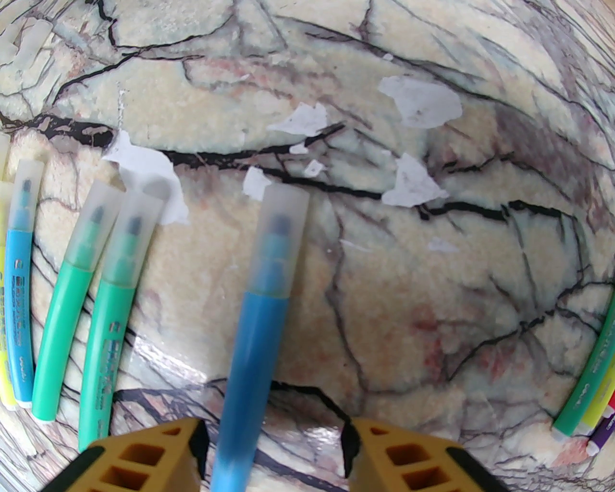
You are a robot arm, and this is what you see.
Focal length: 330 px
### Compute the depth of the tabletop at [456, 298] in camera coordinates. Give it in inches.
roughly 4 inches

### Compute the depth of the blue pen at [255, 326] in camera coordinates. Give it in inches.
roughly 4 inches

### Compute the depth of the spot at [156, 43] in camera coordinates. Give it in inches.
roughly 5 inches

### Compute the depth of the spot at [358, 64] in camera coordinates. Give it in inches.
roughly 4 inches

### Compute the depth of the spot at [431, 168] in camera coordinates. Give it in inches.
roughly 4 inches

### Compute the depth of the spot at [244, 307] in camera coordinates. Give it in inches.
roughly 4 inches

